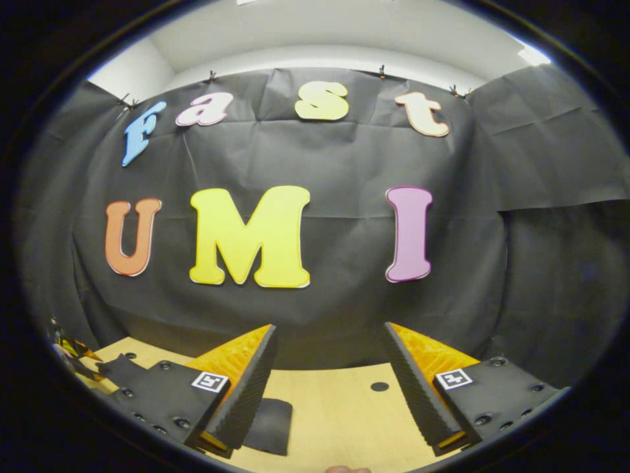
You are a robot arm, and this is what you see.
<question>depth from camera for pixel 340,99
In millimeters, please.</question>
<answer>662</answer>
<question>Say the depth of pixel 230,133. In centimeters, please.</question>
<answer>61</answer>
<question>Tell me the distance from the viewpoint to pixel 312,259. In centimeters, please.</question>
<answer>60</answer>
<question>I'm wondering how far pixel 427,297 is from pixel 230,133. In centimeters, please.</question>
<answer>93</answer>
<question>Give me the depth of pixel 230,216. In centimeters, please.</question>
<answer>59</answer>
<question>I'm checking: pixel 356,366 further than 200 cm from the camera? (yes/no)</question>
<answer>No.</answer>
